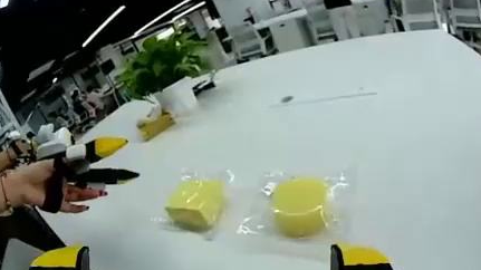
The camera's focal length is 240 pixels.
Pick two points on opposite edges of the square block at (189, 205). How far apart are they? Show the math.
True span ≈ 9.9 cm
Edge pixels: (165, 205), (224, 205)
Span in the image = 224 − 165 = 59 px
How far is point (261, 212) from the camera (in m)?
0.338
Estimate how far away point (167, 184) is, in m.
0.527
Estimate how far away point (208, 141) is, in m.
0.628
